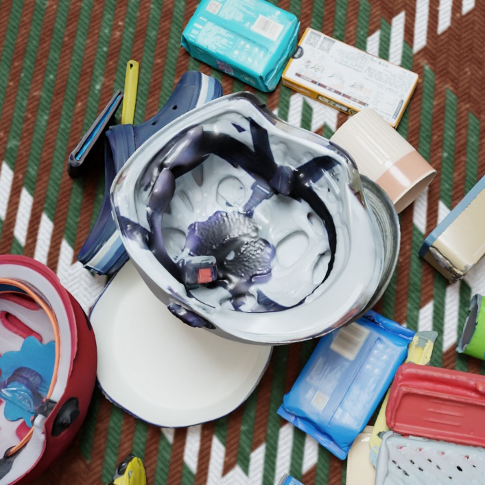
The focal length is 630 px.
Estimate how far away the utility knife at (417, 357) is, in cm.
69.6
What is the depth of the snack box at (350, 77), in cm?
77.2
